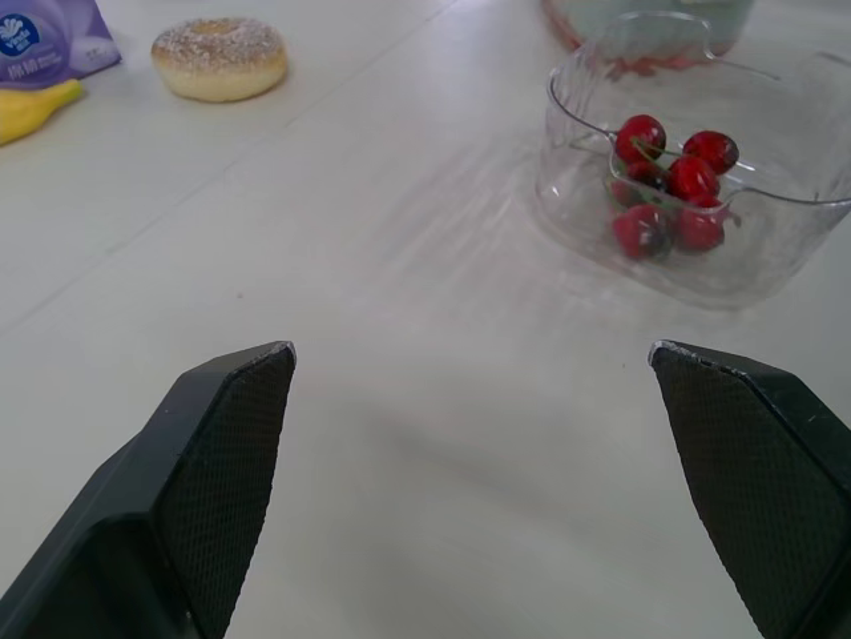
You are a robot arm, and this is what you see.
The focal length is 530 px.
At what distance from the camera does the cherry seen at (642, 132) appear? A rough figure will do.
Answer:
0.32 m
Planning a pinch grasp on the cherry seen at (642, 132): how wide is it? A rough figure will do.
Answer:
0.03 m
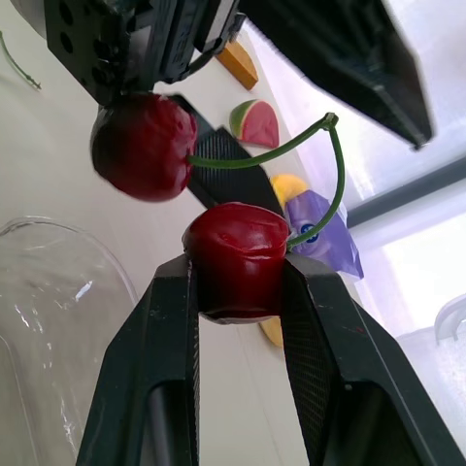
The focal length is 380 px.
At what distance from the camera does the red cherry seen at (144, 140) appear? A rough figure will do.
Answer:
0.10 m
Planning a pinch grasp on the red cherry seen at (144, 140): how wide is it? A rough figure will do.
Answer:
0.03 m
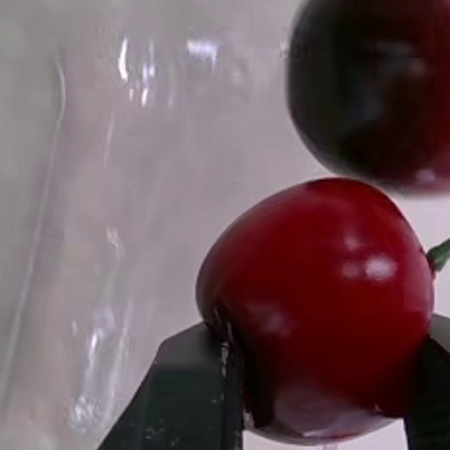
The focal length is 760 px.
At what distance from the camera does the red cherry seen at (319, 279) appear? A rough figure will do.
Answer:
0.09 m
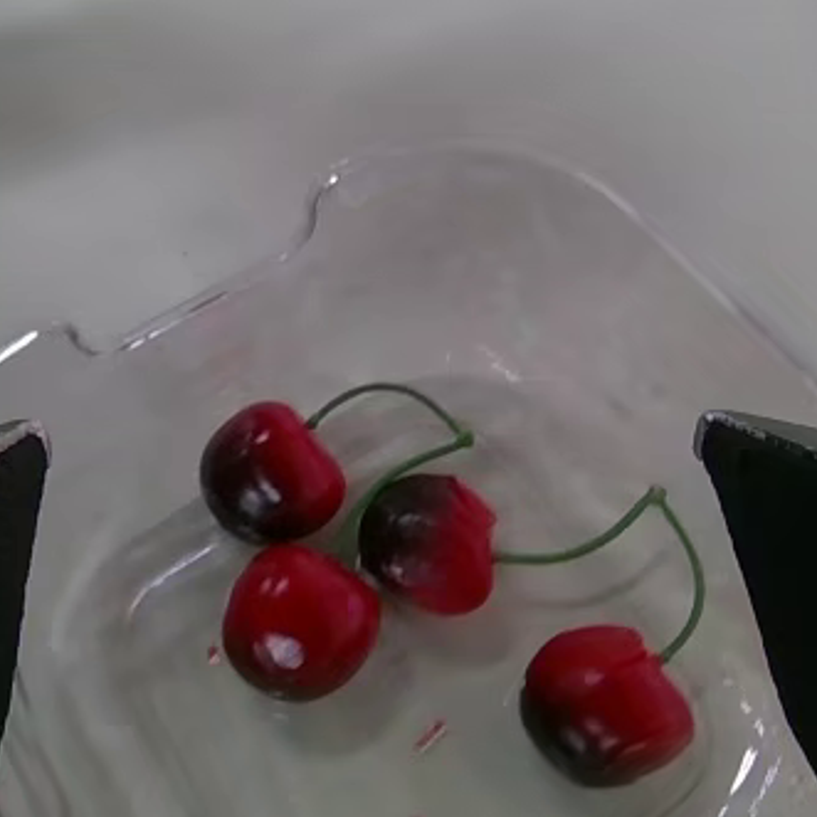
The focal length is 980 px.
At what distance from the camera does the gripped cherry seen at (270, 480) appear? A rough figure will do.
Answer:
0.22 m
